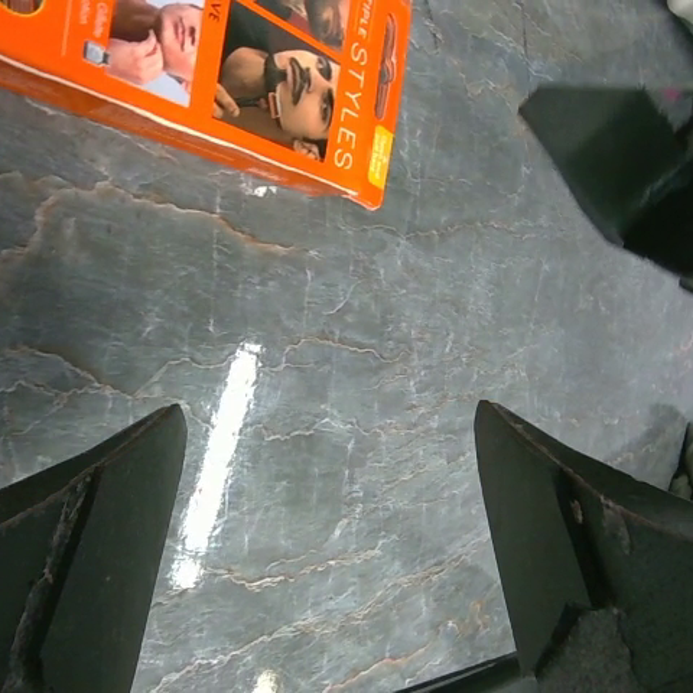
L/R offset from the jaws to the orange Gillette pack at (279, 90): left by 0.5 inches
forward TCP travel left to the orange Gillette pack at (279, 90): 2.8 inches
